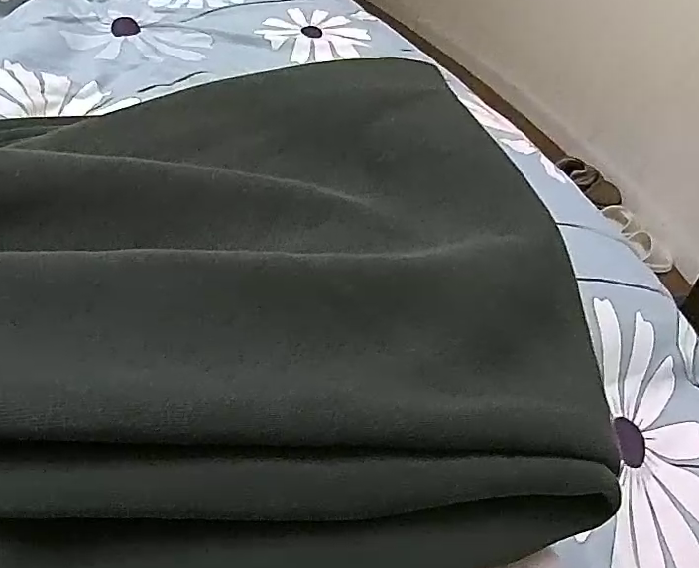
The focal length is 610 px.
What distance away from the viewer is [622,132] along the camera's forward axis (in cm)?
156.4

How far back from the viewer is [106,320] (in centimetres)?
13.6

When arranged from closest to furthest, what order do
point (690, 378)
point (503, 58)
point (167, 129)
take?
point (167, 129)
point (690, 378)
point (503, 58)

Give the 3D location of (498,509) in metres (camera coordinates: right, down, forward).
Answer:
(0.040, 0.054, 0.145)

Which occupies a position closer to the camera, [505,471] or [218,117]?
[505,471]

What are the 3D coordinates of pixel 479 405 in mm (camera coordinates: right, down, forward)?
(33, 28, 147)

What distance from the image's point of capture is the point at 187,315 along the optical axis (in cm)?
14.2

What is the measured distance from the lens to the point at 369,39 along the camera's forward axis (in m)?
0.72

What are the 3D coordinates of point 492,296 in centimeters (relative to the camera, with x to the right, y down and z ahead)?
(4.1, 0.2, 17.4)

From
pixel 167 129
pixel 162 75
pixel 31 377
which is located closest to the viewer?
pixel 31 377

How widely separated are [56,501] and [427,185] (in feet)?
0.52

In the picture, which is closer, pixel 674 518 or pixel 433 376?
pixel 433 376

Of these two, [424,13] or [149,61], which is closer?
[149,61]

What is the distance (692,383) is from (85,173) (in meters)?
0.42

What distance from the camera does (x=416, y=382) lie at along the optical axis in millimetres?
148

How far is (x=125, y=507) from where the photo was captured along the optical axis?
11.9cm

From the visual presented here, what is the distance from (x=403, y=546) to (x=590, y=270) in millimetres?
346

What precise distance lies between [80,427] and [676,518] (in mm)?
338

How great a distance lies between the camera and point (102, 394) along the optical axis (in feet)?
0.41

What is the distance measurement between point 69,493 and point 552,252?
16.2cm

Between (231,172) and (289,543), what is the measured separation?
118 millimetres

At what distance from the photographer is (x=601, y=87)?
1.59 meters

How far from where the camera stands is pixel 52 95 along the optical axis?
531 millimetres
